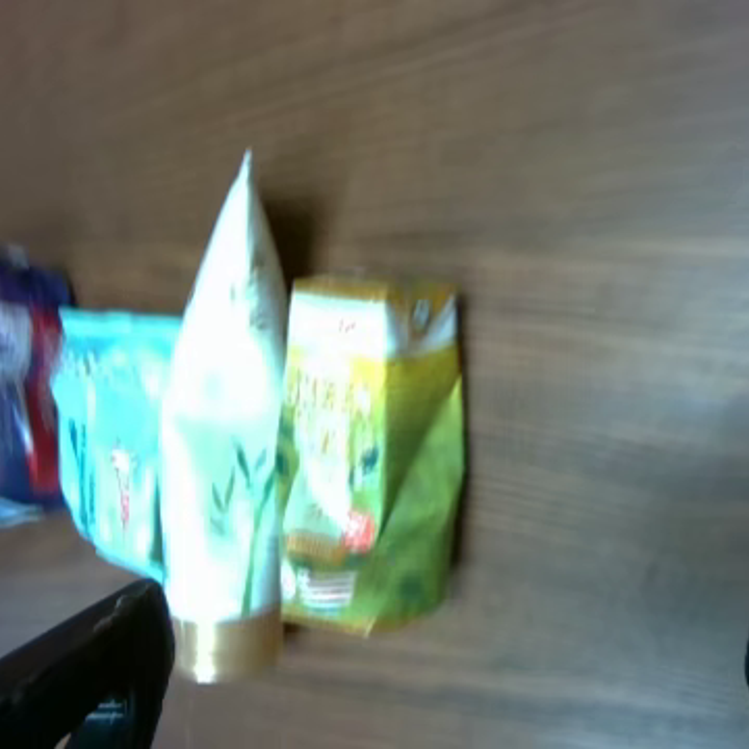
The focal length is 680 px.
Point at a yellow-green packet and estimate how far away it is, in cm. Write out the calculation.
Pixel: (371, 458)
Opposite edges: (370, 279), (370, 631)
Size in the image = 631 - 279 = 352 px
True size ≈ 12.3 cm
Depth = focal length * true size / size in the image = 680 * 12.3 / 352 = 23.8 cm
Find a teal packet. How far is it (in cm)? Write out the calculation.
Pixel: (109, 383)
Opposite edges: (102, 554), (118, 314)
Size in the image = sqrt((118 - 102)^2 + (554 - 314)^2) = 241 px
True size ≈ 11.9 cm
Depth = focal length * true size / size in the image = 680 * 11.9 / 241 = 33.6 cm
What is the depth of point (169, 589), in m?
0.281
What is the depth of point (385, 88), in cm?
29.3
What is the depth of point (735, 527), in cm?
23.1
